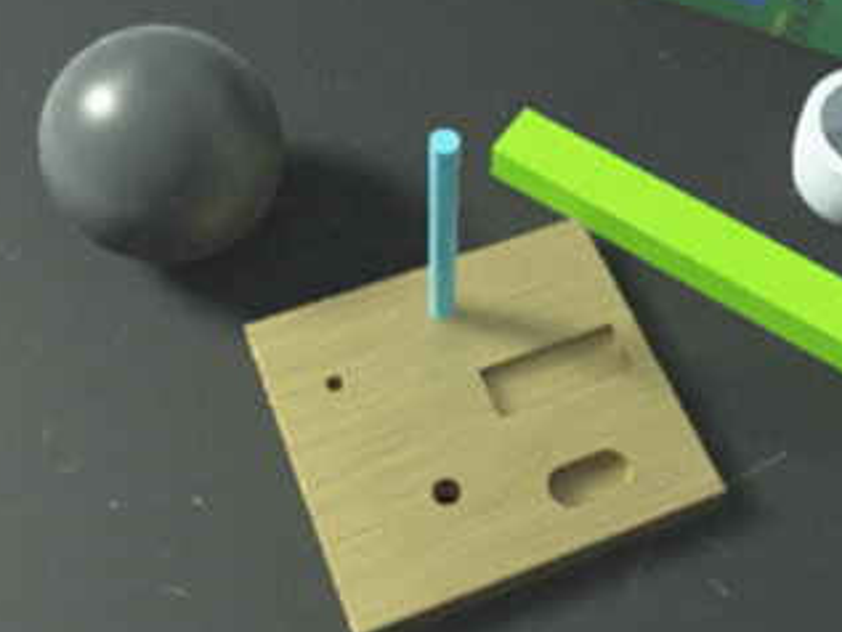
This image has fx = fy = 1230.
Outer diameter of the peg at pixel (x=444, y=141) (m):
0.006
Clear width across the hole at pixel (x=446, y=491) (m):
0.007
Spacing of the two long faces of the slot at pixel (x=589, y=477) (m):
0.010
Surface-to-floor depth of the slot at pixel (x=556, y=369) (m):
0.004
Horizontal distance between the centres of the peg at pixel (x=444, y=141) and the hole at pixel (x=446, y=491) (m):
0.047
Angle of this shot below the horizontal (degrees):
60
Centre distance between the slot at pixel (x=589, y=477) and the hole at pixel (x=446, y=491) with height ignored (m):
0.032
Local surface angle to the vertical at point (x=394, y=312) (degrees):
90
